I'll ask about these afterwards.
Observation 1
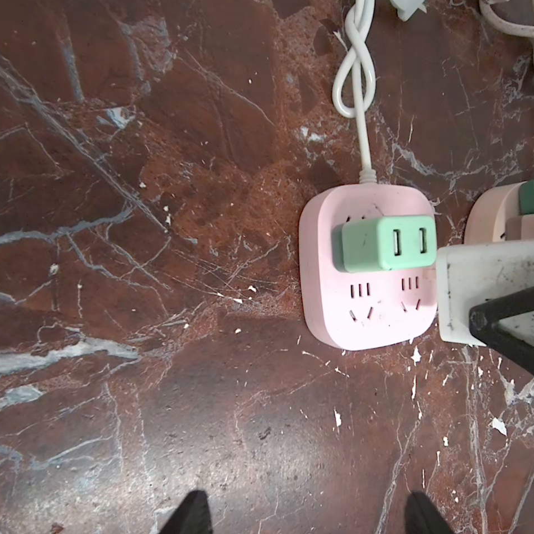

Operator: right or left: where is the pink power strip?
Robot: Right
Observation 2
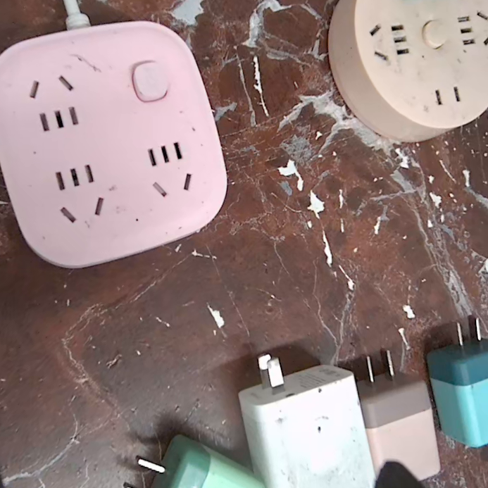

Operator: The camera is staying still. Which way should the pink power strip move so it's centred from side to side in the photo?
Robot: Right
